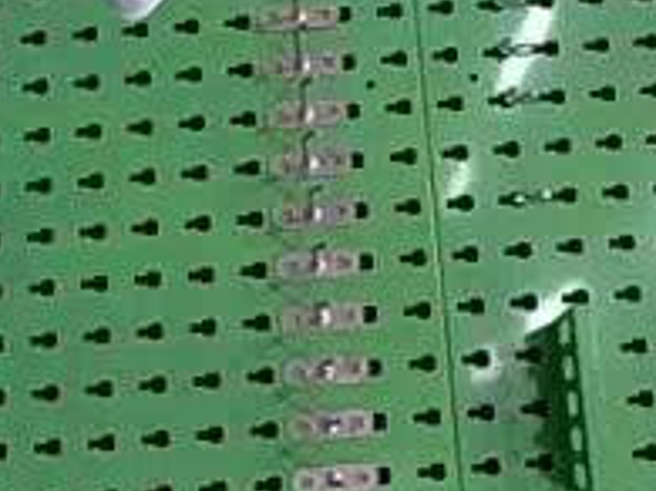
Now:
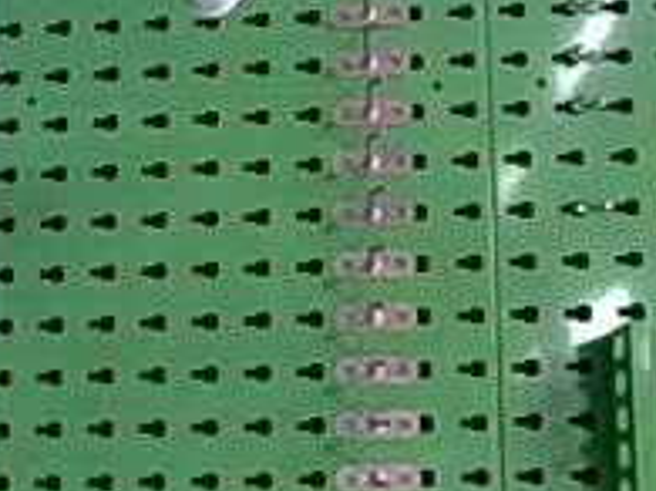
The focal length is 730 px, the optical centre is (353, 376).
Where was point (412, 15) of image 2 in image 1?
[342, 15]
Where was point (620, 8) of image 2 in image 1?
[545, 2]
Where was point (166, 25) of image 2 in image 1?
[94, 35]
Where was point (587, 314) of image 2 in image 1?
[532, 303]
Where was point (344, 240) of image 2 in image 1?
[287, 242]
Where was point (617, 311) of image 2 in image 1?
[561, 298]
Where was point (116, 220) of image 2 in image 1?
[52, 234]
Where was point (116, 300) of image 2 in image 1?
[57, 316]
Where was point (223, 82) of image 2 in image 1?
[155, 90]
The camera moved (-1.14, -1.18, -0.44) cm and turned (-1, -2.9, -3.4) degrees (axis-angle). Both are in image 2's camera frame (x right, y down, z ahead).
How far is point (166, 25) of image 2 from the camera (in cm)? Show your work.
In image 1: (94, 35)
Lens distortion: small
With the camera's turn undone = (94, 35) rotated by (1, 2.9, 3.4) degrees = (154, 11)
Parallax in y = 11 - 25 = -14 px
Pixels from centre = 11 - 376 = -365 px
Depth = (focal length · move down - pixels from centre · move ahead) / parallax = (730 · (-1.18) - (-365) · (-0.44)) / (-14) = (-861.4 - 160.6) / (-14) = -1022 / (-14) = 73.0 cm
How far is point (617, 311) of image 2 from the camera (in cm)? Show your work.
In image 1: (561, 298)
Lens distortion: small
With the camera's turn undone = (561, 298) rotated by (1, 2.9, 3.4) degrees = (607, 298)
Parallax in y = 298 - 311 = -13 px
Pixels from centre = 298 - 376 = -78 px
Depth = (focal length · move down - pixels from centre · move ahead) / parallax = (730 · (-1.18) - (-78) · (-0.44)) / (-13) = (-861.4 - 34.32) / (-13) = -895.72 / (-13) = 68.9 cm
